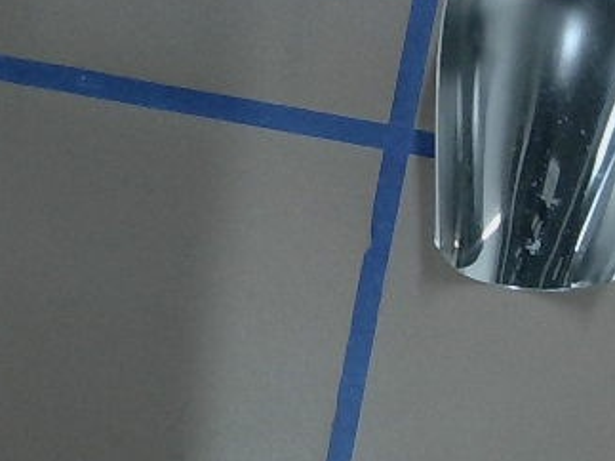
Find the depth of pixel (358, 332).
[A] 34.2 cm
[B] 15.8 cm
A
Camera-to-metal scoop located at (575, 86) range?
[A] 29.8 cm
[B] 18.4 cm
[C] 48.3 cm
A
Which is the more distant of pixel (107, 421) and pixel (534, 69)?
[A] pixel (107, 421)
[B] pixel (534, 69)
A
From the camera, how far is pixel (383, 450)?
[A] 62.4 cm
[B] 34.5 cm
B
